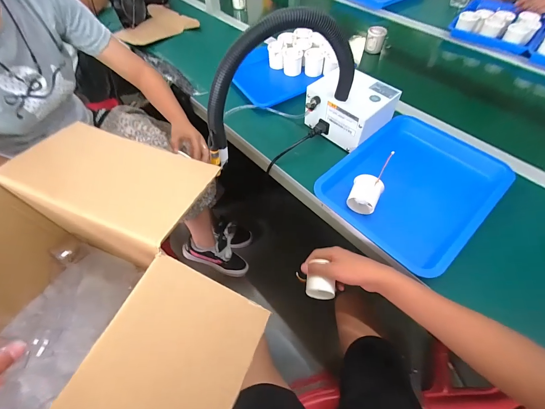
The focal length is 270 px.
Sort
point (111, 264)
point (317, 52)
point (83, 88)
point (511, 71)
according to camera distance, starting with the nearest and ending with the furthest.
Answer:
point (111, 264)
point (317, 52)
point (511, 71)
point (83, 88)

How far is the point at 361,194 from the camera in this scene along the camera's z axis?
509 mm

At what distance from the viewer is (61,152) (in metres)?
0.48

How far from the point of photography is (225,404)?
1.052ft

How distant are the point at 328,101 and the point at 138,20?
0.89m

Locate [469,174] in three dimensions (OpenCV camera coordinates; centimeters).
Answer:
(41.2, -6.3, 55.9)

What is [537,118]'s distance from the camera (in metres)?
0.90

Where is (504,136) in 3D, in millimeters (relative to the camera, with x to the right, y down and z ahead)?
(810, -237, 933)

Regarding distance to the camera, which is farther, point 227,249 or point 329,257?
point 227,249

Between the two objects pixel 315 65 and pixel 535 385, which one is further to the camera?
pixel 315 65

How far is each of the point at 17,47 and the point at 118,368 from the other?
678 mm

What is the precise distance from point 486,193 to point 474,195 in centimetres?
1.9

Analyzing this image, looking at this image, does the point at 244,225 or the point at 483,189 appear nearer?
the point at 483,189

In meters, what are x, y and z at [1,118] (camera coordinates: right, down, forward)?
(-0.598, -0.190, 0.591)

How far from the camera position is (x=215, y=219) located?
1191 mm

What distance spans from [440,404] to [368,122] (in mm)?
935

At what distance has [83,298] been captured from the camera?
582mm

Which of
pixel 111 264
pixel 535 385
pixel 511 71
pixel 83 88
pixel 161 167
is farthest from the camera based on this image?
pixel 83 88

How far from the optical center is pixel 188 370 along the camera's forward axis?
0.32 m

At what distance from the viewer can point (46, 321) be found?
0.54 metres

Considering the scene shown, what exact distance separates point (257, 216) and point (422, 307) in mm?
1021

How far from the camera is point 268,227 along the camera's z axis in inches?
52.89

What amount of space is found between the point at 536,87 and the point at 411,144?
662 millimetres
